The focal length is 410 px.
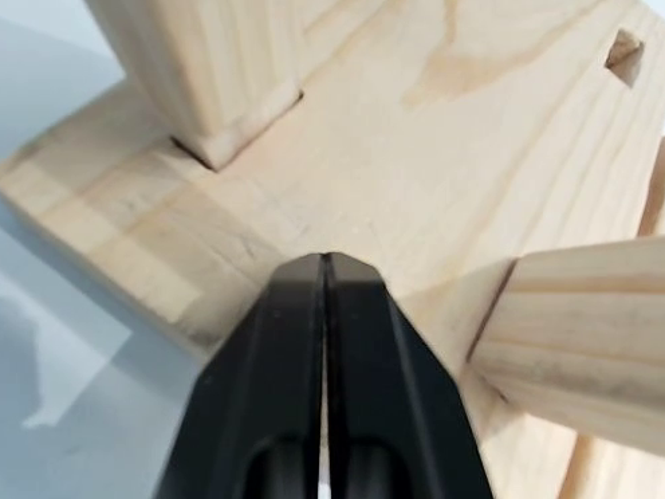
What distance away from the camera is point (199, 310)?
95mm

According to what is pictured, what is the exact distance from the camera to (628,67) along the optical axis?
191 millimetres

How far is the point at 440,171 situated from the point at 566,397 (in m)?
0.072

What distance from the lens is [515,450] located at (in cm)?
11.1

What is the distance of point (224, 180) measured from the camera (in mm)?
109

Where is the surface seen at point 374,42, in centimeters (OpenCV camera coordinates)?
(1.4, -7.0, 14.0)

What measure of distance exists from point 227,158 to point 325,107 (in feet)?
0.119

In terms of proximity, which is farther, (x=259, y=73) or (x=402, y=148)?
(x=402, y=148)

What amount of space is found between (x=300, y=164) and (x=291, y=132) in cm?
1.1

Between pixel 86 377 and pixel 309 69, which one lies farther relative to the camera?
pixel 309 69

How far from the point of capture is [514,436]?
0.112 meters

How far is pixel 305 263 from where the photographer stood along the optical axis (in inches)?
3.56

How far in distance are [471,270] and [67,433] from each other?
0.384 feet

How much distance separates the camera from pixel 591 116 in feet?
0.540

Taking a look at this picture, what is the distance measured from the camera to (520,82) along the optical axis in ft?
0.515

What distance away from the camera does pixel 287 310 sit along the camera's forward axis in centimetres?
7.3

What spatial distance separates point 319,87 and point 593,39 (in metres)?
0.134

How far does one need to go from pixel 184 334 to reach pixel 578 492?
0.113 meters

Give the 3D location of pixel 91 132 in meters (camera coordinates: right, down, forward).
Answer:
(-0.062, -0.030, 0.102)

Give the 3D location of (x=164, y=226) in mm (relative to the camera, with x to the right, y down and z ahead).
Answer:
(-42, -6, 99)

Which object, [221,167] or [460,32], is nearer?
[221,167]
